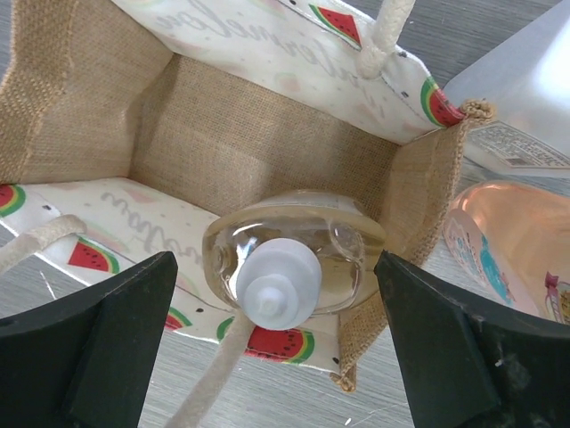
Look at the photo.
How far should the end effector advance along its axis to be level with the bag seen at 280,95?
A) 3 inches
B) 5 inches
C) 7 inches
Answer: C
